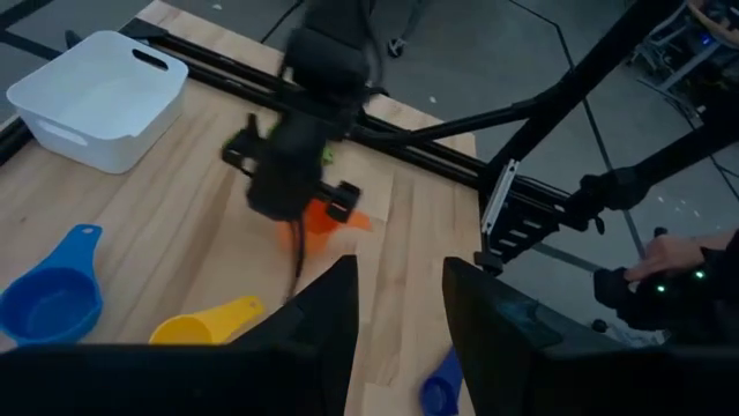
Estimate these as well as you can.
(1) The surface at (340,191) to the surface at (162,298), how far? Measure in centimetres.
Solution: Roughly 25.6 cm.
(2) At what distance from the camera does the surface at (340,191) appear? Measure in centimetres.
Solution: Roughly 47.6 cm.
(3) Which is nearer to us in this shot, the surface at (529,54) or the surface at (162,298)?
Solution: The surface at (162,298).
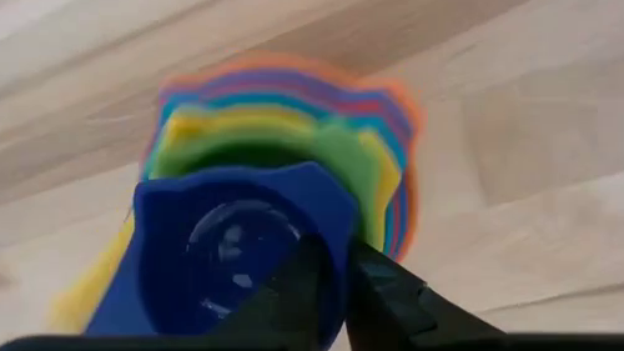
(4) The surface at (295,259) to the surface at (428,138), how far? Measure in centimetres.
Solution: Roughly 9.5 cm.
(5) At what distance from the camera does the surface at (428,138) appear? Measure in centimetres.
Solution: Roughly 16.2 cm.
(6) Which is nearer to us in this shot, the surface at (247,13) or the surface at (219,246)?
Solution: The surface at (219,246).
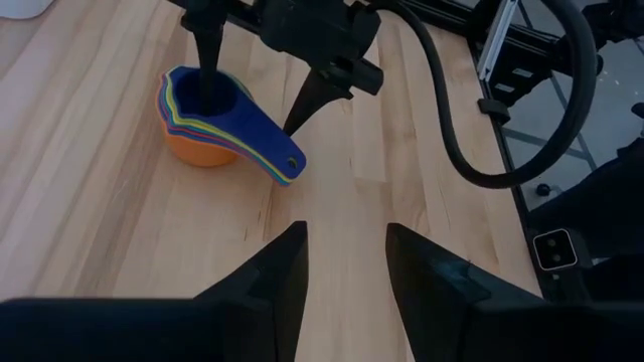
(7) The surface at (552,176) to the surface at (446,322), how far? Measure in centimetres.
Solution: Roughly 235.4 cm.
(8) At what distance from the camera does the surface at (351,79) appear? Measure in centimetres.
Solution: Roughly 26.3 cm.
(9) Which is nearer to us in this shot, the surface at (446,322) or the surface at (552,176)?
Solution: The surface at (446,322).
